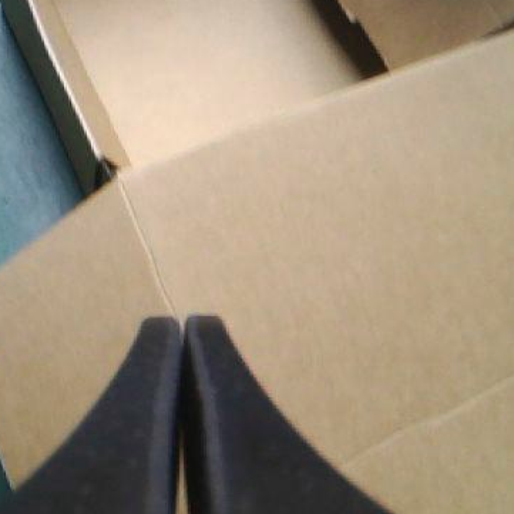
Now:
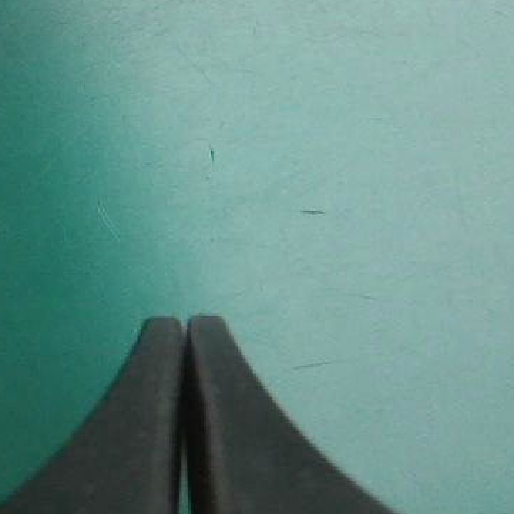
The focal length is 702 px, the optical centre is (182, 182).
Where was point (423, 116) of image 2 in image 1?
hidden
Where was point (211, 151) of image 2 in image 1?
hidden
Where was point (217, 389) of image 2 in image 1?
on the gripper
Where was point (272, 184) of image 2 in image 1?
out of view
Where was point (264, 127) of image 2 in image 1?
hidden
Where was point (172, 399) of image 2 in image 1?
on the gripper
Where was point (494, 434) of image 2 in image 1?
out of view
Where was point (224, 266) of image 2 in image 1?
out of view
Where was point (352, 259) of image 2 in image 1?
out of view
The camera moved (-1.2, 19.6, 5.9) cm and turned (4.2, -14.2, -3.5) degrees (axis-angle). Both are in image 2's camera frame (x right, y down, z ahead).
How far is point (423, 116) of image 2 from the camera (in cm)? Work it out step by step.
In image 1: hidden, so can't triangulate
Depth by eye ≈ 30.2 cm
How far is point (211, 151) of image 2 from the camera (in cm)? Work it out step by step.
In image 1: hidden, so can't triangulate
Depth by eye ≈ 30.6 cm
